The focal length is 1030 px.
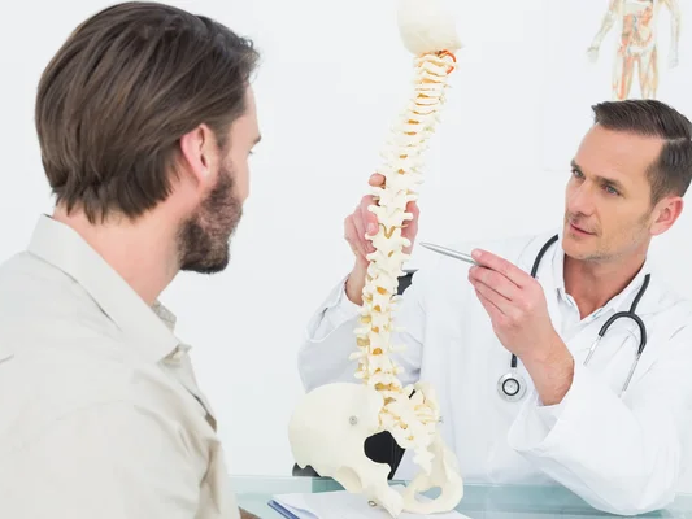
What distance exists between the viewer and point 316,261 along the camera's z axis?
325 cm

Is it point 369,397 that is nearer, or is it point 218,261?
point 218,261

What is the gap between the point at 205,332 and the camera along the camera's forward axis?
3.32 m

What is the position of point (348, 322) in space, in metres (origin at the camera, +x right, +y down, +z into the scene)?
(0.01, 0.12, 1.98)

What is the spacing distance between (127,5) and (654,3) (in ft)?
7.75

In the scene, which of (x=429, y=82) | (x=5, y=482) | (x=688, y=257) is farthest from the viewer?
(x=688, y=257)

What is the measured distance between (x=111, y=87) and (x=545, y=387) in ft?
2.96

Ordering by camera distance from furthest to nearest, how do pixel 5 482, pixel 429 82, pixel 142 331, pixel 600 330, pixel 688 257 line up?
1. pixel 688 257
2. pixel 600 330
3. pixel 429 82
4. pixel 142 331
5. pixel 5 482

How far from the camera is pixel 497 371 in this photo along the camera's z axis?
2.14 metres

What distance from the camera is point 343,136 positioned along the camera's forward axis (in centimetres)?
325

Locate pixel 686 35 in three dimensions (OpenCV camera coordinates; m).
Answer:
(1.05, -0.69, 3.17)

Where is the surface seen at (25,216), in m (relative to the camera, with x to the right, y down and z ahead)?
(-1.02, -0.14, 3.30)

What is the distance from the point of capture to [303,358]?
6.81 ft

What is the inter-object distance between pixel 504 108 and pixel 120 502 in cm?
249

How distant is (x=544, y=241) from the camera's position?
226 cm

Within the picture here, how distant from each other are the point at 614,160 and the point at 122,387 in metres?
1.38

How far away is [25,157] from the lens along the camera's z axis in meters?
3.29

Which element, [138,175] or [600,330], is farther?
[600,330]

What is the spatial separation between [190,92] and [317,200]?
2.05 metres

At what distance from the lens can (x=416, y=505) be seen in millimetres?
1565

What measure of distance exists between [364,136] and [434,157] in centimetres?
23

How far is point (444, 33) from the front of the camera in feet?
4.86

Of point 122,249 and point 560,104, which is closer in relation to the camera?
point 122,249
